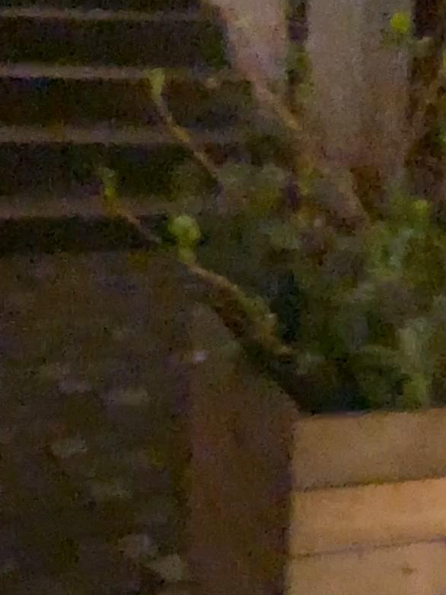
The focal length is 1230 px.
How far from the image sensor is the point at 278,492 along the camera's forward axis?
5.12ft

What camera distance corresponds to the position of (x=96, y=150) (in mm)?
4148

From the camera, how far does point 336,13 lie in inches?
132

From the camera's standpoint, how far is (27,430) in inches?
105

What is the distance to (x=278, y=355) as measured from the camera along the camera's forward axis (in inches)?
68.3

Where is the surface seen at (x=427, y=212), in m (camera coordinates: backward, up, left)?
(-1.59, 0.11, -0.26)

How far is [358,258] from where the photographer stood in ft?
5.39

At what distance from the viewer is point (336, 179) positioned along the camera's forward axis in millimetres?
1678

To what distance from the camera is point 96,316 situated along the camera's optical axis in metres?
3.29

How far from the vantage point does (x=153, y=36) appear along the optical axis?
15.4ft
